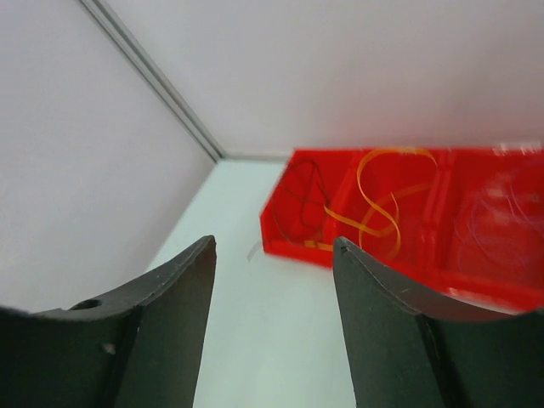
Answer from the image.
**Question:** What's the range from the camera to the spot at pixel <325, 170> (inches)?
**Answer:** Estimated at 22.0in.

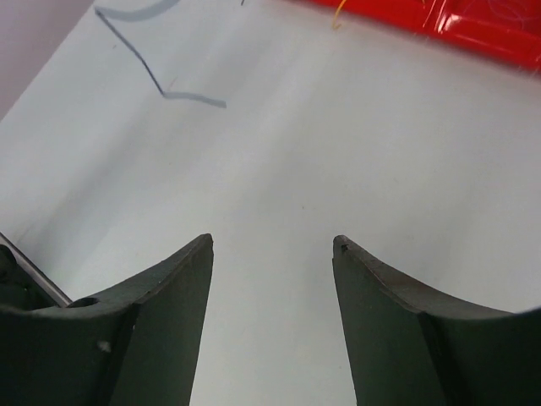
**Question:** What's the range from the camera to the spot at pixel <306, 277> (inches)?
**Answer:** Estimated at 14.2in.

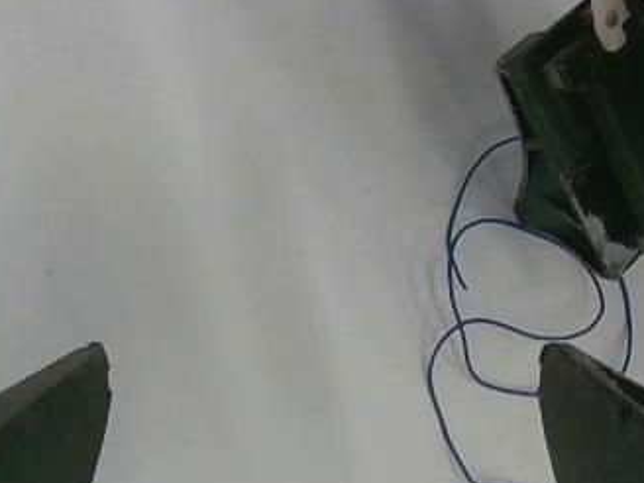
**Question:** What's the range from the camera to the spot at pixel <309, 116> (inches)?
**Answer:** Estimated at 14.6in.

